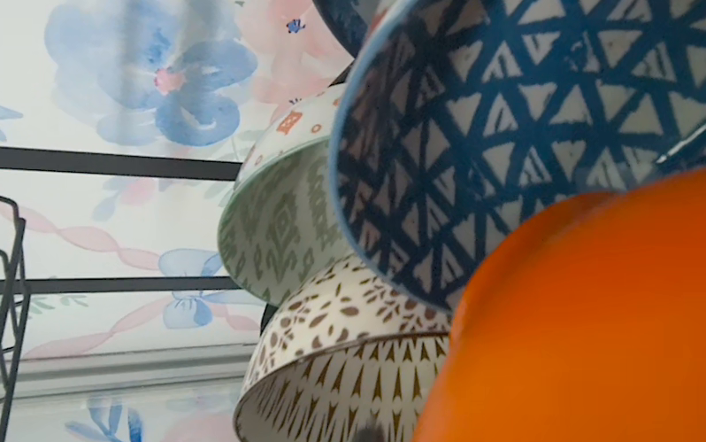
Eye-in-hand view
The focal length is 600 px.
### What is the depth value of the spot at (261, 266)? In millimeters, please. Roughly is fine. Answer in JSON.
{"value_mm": 242}

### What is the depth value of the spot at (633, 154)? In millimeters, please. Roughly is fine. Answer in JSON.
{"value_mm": 150}

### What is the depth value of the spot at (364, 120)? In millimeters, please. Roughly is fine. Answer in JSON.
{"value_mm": 99}

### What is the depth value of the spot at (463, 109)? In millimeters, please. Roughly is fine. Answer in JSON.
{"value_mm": 144}

